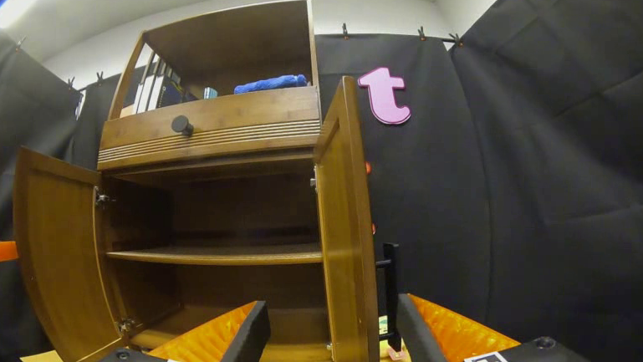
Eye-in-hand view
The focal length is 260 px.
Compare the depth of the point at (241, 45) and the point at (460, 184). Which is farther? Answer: The more distant is the point at (460, 184).
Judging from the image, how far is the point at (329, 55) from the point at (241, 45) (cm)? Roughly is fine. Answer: Just about 44 centimetres.
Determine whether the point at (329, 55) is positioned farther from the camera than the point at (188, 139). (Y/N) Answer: Y
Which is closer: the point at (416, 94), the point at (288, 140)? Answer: It's the point at (288, 140).
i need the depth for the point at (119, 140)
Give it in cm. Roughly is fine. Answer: Close to 47 centimetres.
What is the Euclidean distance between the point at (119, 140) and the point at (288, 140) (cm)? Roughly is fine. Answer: roughly 46 centimetres
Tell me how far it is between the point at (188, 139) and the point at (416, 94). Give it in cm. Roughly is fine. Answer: Around 89 centimetres, point to point.
